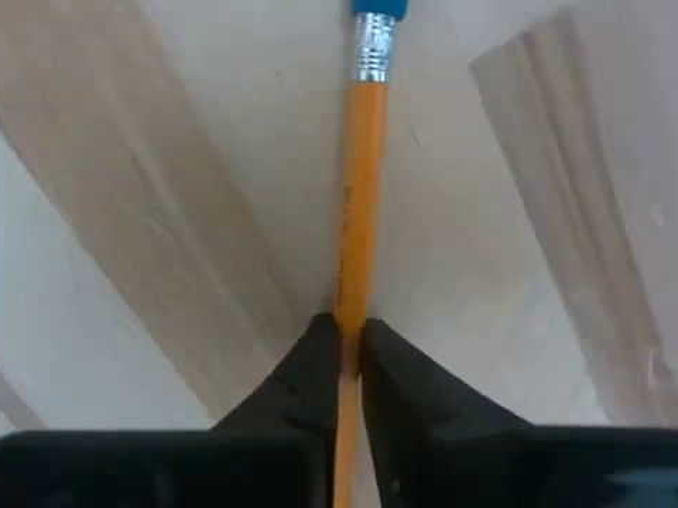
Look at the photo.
Okay, the spot at x=318, y=401 versus the spot at x=478, y=186: which one's closer to the camera?
The nearer one is the spot at x=318, y=401.
Is the spot at x=510, y=47 out past 22 cm from the camera? Yes or no?
no
Which one's further back, the spot at x=654, y=435 or the spot at x=116, y=30?
The spot at x=116, y=30 is the more distant one.
Along the viewing direction, how far away is the spot at x=189, y=220?
Close to 9.0 cm.
What distance separates the spot at x=156, y=302 from the camera?
Looks like 9.3 cm.
